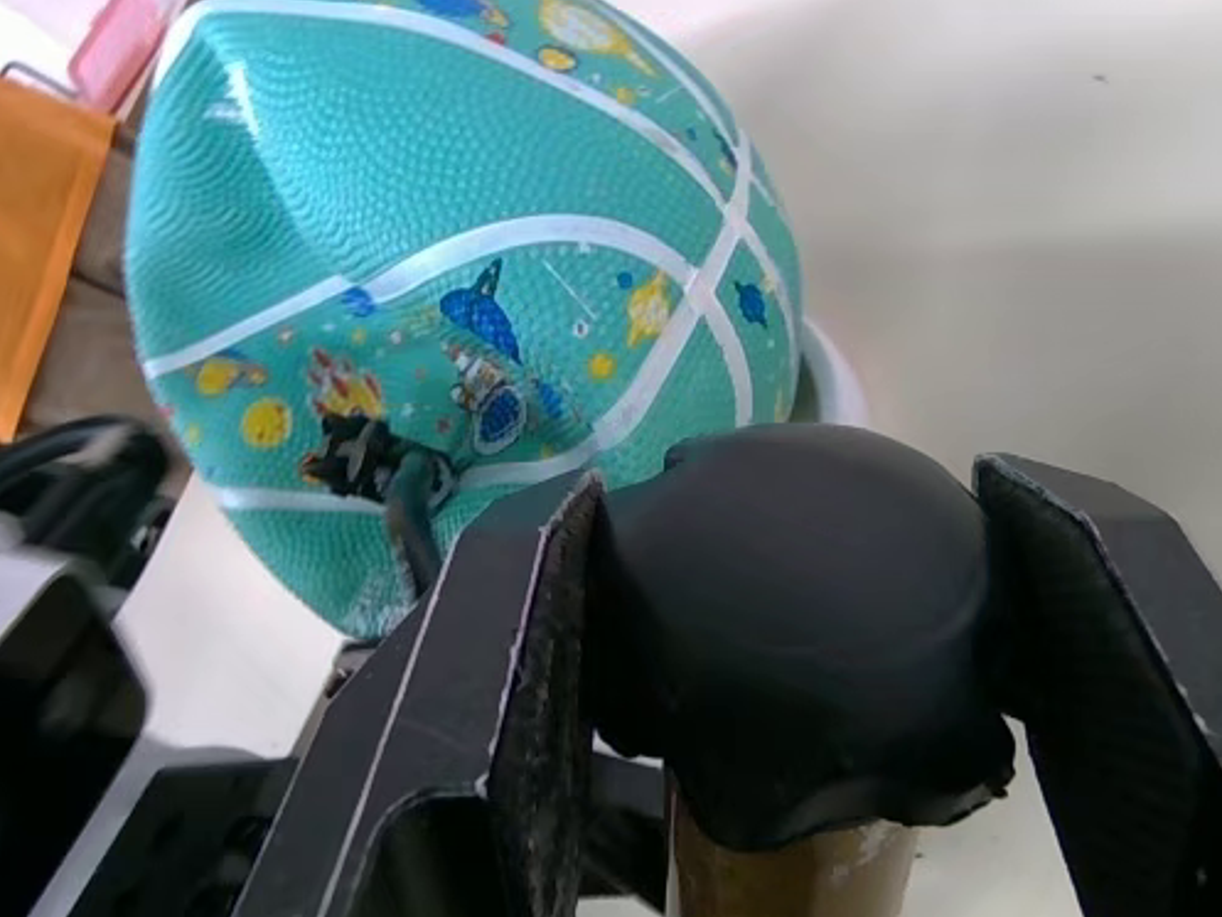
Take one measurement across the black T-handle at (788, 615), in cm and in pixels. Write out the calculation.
Real size ~ 3.7 cm
Opposite edges: (766, 429), (815, 831)
Apparent size = sqrt((815 - 766)**2 + (831 - 429)**2) = 405 px
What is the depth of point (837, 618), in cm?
7.6
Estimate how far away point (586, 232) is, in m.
0.178
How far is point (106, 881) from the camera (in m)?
0.140
